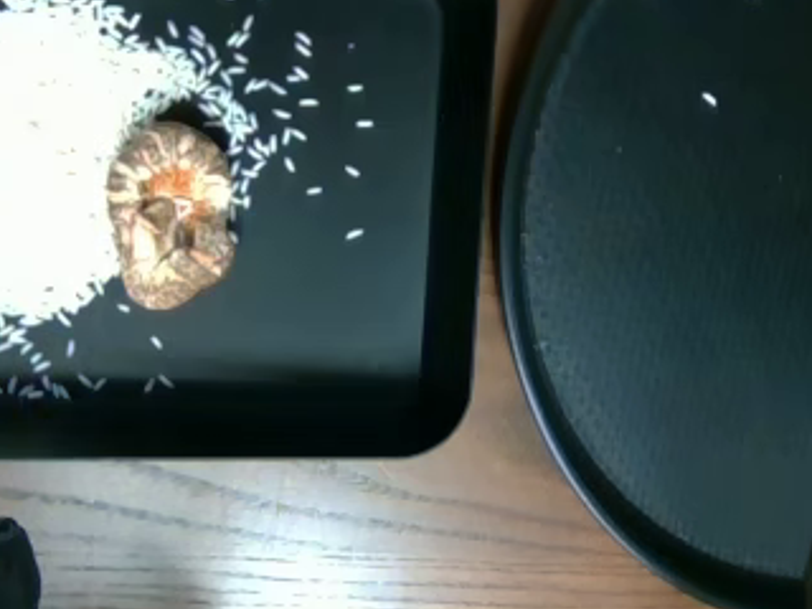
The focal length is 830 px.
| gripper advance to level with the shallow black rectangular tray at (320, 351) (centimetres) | 20.5 |
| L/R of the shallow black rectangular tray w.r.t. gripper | left |
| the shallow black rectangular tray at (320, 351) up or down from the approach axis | down |
